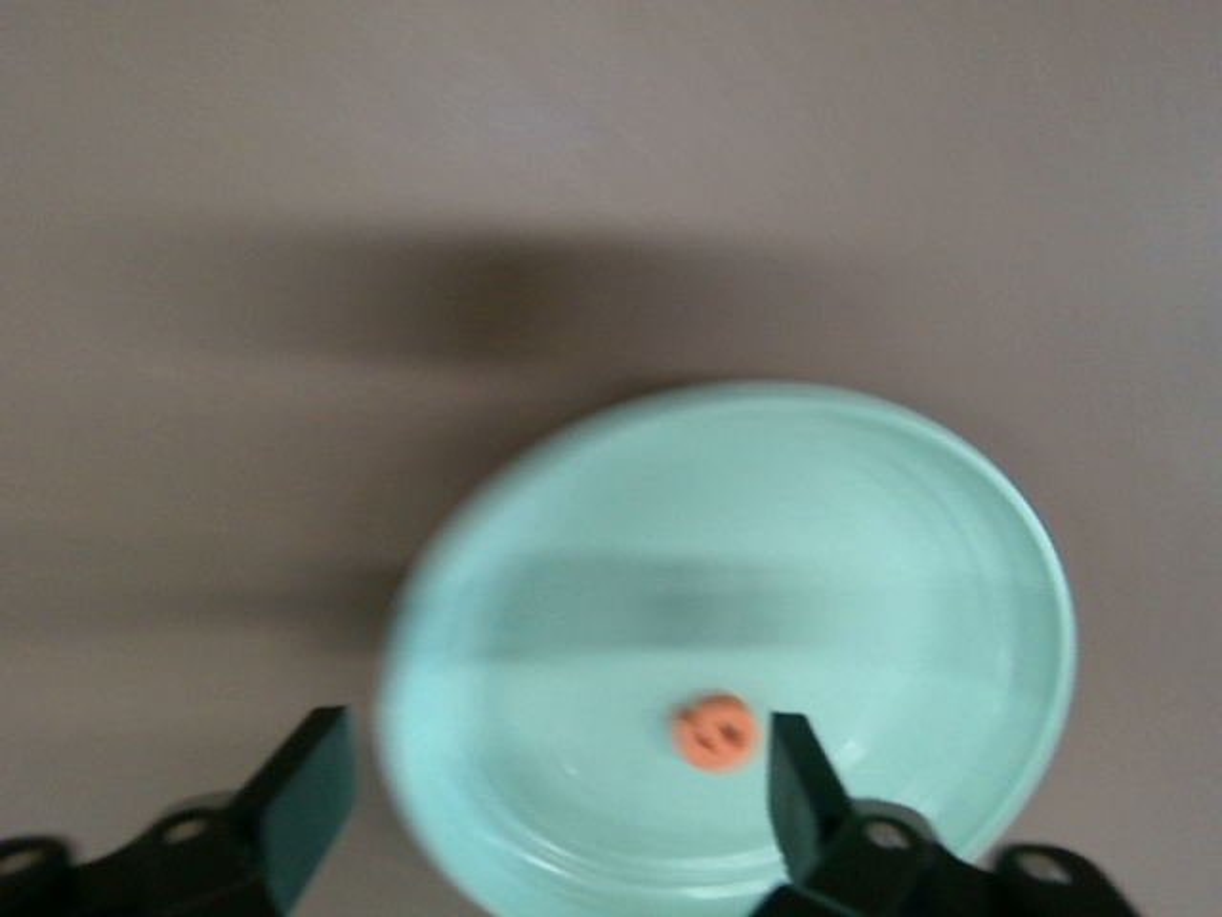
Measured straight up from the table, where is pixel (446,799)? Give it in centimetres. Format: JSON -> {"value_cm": 1.9}
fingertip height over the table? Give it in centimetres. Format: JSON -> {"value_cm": 6.2}
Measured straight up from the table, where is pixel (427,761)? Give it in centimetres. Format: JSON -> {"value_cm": 2.1}
